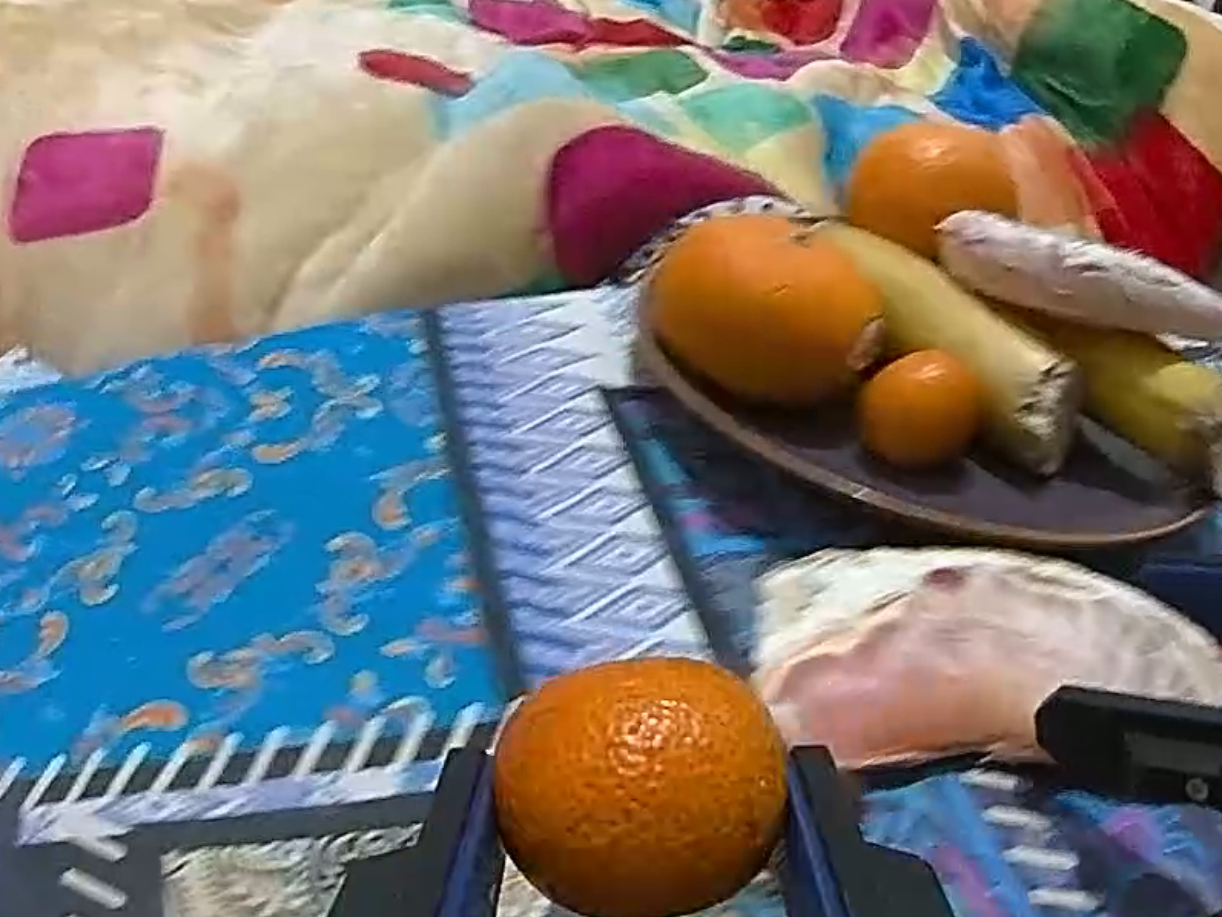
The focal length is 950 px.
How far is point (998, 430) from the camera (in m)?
0.25
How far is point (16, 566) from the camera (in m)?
0.21
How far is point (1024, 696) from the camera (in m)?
0.18
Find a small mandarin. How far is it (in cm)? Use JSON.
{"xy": [644, 790], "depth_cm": 10.2}
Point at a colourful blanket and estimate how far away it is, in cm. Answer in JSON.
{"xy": [361, 163], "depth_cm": 47.7}
